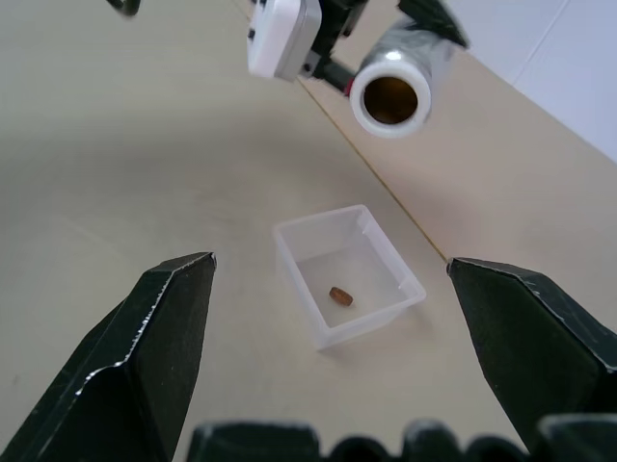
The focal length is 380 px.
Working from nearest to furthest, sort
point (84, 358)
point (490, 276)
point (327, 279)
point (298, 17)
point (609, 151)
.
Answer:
point (84, 358)
point (490, 276)
point (298, 17)
point (327, 279)
point (609, 151)

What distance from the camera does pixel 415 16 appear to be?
0.22m

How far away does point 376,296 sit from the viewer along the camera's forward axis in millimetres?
284

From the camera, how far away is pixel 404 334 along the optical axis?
0.888 ft

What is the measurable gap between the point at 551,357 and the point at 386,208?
1.001 ft

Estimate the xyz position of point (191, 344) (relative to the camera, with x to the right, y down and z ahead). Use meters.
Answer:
(-0.024, 0.025, 0.083)

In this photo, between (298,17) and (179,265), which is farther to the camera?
(298,17)

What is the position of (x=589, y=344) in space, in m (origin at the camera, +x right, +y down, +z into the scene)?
(0.046, 0.018, 0.060)

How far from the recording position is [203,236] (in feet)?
0.96

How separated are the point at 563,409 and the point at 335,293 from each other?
0.21m

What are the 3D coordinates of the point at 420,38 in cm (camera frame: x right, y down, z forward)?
(6.9, -11.2, 21.9)

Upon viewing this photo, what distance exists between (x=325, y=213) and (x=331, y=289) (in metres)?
0.06

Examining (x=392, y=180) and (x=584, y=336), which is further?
(x=392, y=180)

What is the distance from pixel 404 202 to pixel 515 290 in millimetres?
304

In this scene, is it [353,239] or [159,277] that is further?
[353,239]

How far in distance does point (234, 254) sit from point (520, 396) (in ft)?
0.77

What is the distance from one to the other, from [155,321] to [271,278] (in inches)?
8.51

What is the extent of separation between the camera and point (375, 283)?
29.3 centimetres

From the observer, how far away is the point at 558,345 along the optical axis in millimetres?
64

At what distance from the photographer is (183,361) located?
3.06 inches

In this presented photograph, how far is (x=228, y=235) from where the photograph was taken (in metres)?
0.30

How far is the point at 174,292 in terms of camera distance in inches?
2.89

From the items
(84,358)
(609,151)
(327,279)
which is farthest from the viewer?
(609,151)
